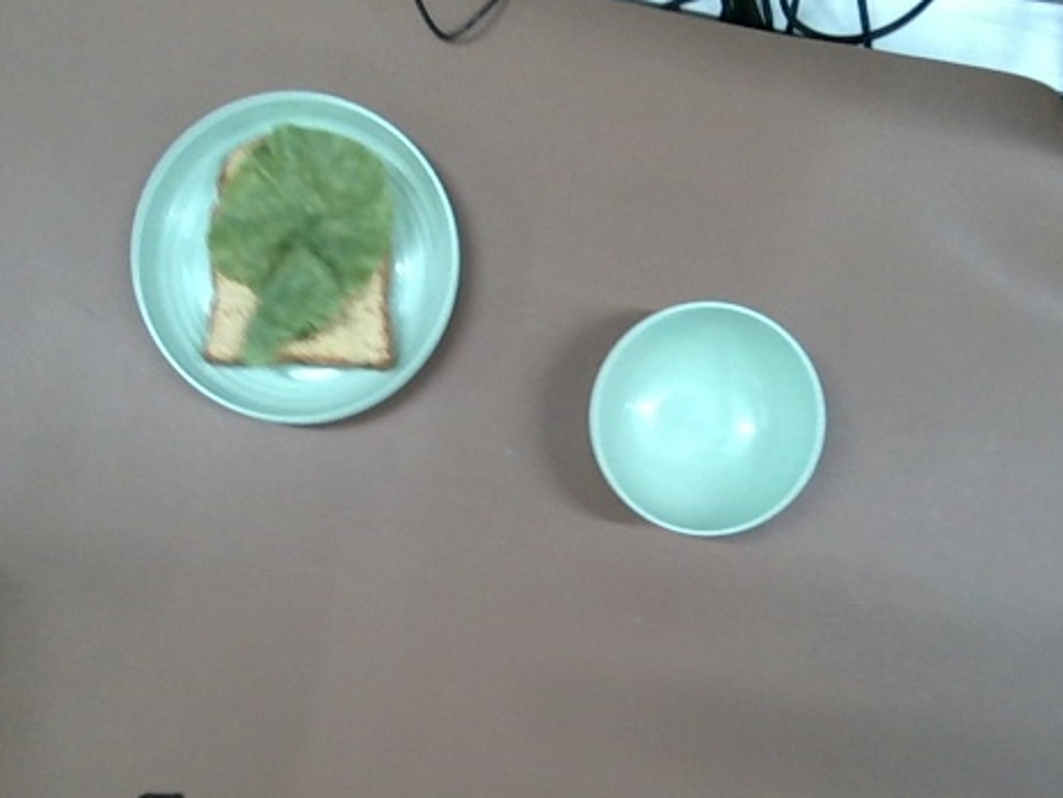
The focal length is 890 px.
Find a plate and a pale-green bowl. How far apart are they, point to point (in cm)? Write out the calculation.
Plate: pixel (170, 225), depth ≈ 54.7 cm
Pale-green bowl: pixel (709, 396), depth ≈ 55.3 cm
Offset in the image plane ≈ 35.2 cm
Depth offset = 55.3 - 54.7 = 0.6 cm
Total distance = √(offset in the image plane² + depth offset²) = √(35.2² + 0.6²) = 35.2 cm
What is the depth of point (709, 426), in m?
0.554
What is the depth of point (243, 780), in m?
0.578
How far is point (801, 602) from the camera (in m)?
0.572
